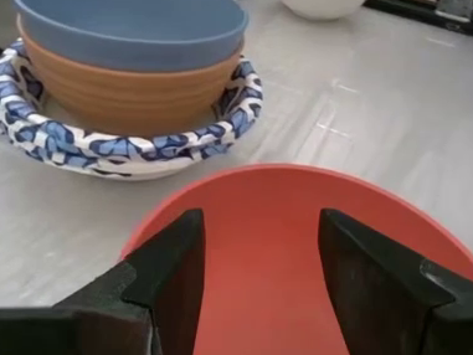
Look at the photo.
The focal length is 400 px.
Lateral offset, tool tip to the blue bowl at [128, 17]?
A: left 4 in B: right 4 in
A: left 4 in
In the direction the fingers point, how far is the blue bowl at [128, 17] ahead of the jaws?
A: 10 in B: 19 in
A: 10 in
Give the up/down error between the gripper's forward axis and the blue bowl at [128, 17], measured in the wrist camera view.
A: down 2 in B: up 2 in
B: up 2 in
